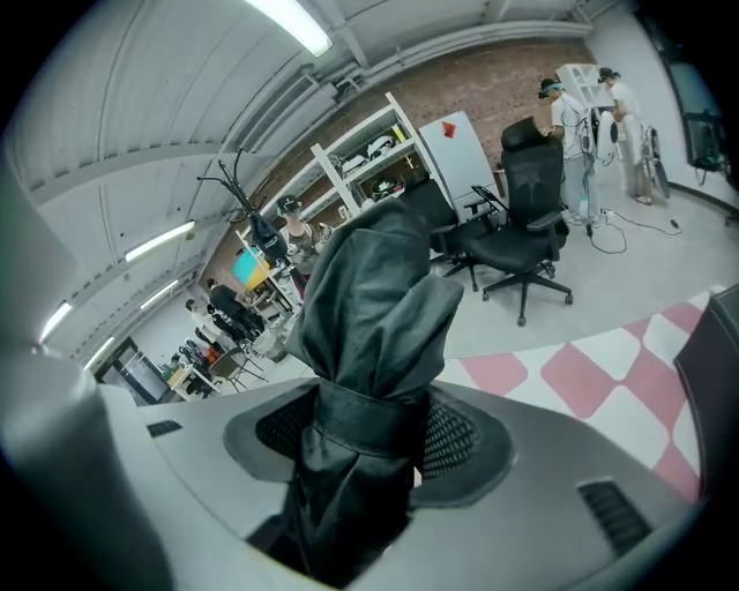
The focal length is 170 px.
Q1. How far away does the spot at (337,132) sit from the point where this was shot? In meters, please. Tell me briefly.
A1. Around 2.00 meters.

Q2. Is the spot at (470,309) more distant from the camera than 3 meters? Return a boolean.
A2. false

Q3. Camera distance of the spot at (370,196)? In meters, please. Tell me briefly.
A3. 2.41 meters or so.

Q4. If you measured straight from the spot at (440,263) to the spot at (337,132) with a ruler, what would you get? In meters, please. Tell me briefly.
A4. roughly 2.42 meters

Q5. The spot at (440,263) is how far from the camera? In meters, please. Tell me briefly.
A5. 2.16 meters from the camera.

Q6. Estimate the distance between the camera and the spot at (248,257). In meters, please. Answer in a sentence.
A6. The depth is 3.14 meters.

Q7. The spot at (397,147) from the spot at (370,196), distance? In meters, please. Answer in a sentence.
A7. It's about 0.96 meters.

